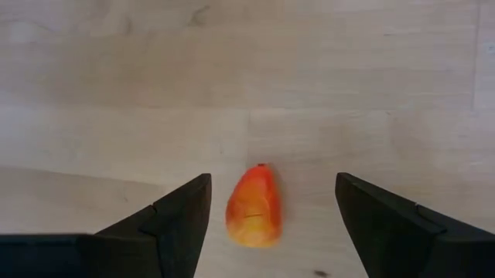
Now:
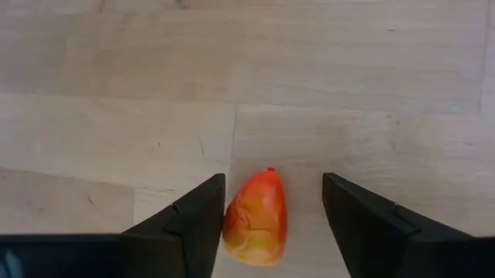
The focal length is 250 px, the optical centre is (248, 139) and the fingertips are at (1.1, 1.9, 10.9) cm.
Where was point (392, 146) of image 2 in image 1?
[391, 141]
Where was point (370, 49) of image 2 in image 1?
[367, 54]
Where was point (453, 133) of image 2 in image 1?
[449, 128]
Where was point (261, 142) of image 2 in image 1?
[272, 142]
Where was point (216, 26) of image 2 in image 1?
[228, 40]
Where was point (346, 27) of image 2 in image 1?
[345, 35]
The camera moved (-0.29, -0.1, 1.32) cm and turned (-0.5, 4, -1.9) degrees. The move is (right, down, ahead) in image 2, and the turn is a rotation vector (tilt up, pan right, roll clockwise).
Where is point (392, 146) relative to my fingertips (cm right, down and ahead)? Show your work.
In image 1: (391, 141)
Lens distortion: small
Corrected for the turn = (391, 141) rotated by (0.5, -4, 1.9) degrees = (369, 143)
Shift in x = 369 - 392 = -23 px
Pixels from centre = 369 - 248 = 121 px
Depth = (focal length · move right - pixels from centre · move ahead) / shift = (250 · (-0.29) - 121 · 1.32) / (-23) = (-72.5 - 159.72) / (-23) = -232.22 / (-23) = 10.1 cm
Right of the camera = (x - centre x) · depth / focal length = (392 - 248) · 10.1 / 250 = 5.8 cm
Down from the camera = (y - centre y) · depth / focal length = (146 - 139) · 10.1 / 250 = 0.3 cm
Offset = (right, down, depth) - fingertips = (5.8, 0.3, 10.1) - (1.1, 1.9, 10.9) = (4.7, -1.6, -0.8) cm
Between the fingers? maybe
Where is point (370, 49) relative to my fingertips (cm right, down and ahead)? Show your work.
In image 1: (367, 54)
Lens distortion: small
Corrected for the turn = (367, 54) rotated by (0.5, -4, 1.9) degrees = (349, 58)
Shift in x = 349 - 370 = -21 px
Pixels from centre = 349 - 248 = 101 px
Depth = (focal length · move right - pixels from centre · move ahead) / shift = (250 · (-0.29) - 101 · 1.32) / (-21) = (-72.5 - 133.32) / (-21) = -205.82 / (-21) = 9.8 cm
Right of the camera = (x - centre x) · depth / focal length = (370 - 248) · 9.8 / 250 = 4.8 cm
Down from the camera = (y - centre y) · depth / focal length = (49 - 139) · 9.8 / 250 = -3.5 cm
Offset = (right, down, depth) - fingertips = (4.8, -3.5, 9.8) - (1.1, 1.9, 10.9) = (3.7, -5.4, -1.1) cm
Between the fingers? no
